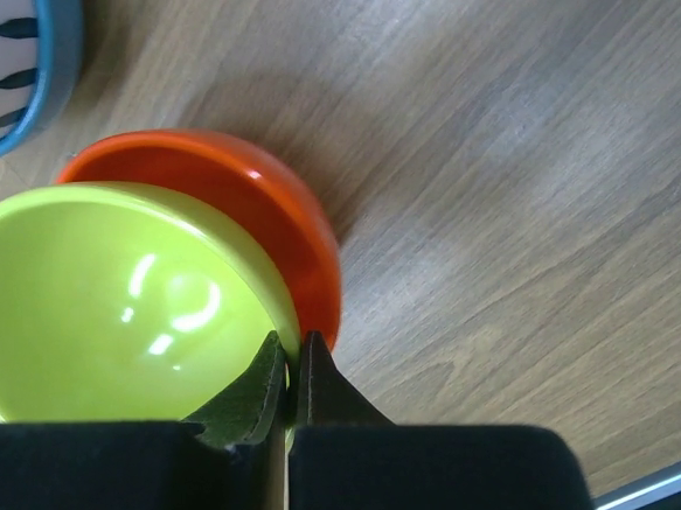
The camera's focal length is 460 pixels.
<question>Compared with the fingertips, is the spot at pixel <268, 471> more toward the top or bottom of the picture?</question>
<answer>Bottom.</answer>
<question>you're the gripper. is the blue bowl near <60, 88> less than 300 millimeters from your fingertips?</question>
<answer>Yes.</answer>
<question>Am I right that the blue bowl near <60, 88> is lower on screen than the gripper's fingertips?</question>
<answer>No.</answer>
